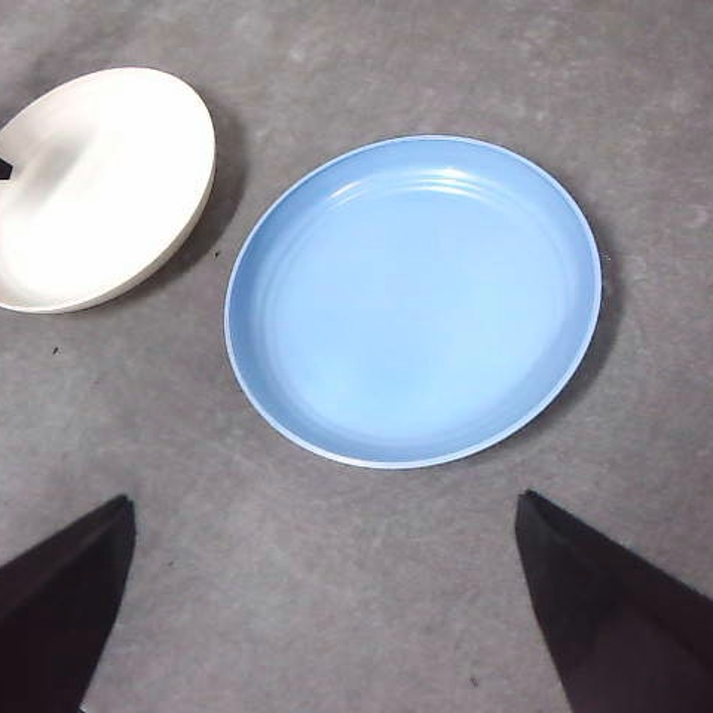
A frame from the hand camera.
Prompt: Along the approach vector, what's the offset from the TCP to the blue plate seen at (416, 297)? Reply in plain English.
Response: The remaining forward travel before the fingers are even with the blue plate seen at (416, 297) is 256 millimeters.

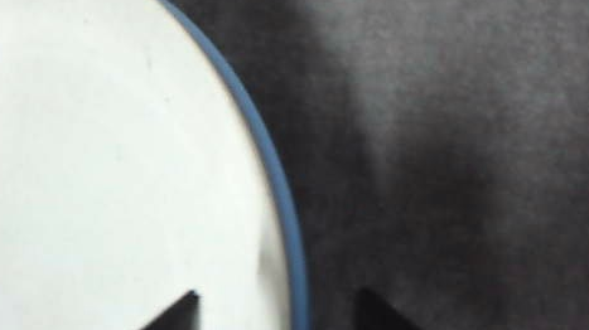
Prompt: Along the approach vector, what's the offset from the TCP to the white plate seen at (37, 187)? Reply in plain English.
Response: The remaining forward travel before the fingers are even with the white plate seen at (37, 187) is 58 millimeters.

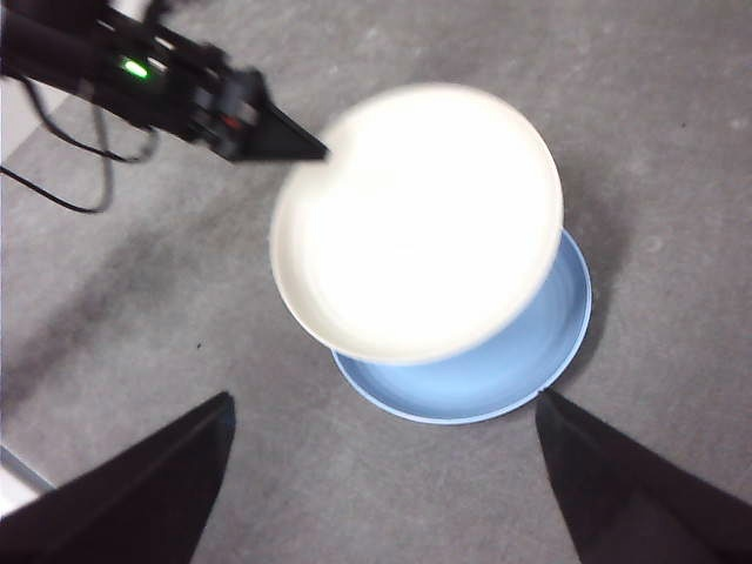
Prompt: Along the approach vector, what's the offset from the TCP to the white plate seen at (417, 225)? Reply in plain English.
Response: The remaining forward travel before the fingers are even with the white plate seen at (417, 225) is 253 millimeters.

